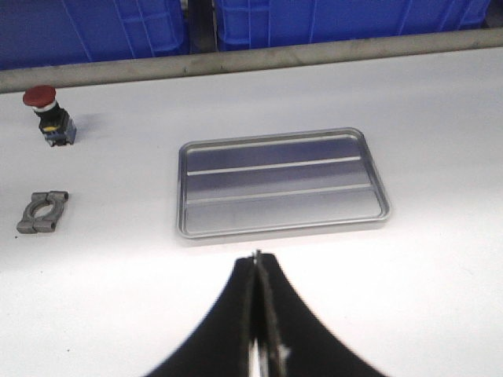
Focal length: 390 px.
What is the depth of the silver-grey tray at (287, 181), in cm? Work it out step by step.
Physical size ≈ 23.3 cm
Edge pixels: (178, 191), (377, 173)
Size in pixels = √((377 - 178)² + (191 - 173)²) = 200 px
Distance from the camera = focal length × physical size / size in pixels = 390 × 23.3 / 200 = 45.4 cm
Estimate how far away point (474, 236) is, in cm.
40.5
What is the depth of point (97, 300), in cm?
37.9
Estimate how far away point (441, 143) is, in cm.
49.1
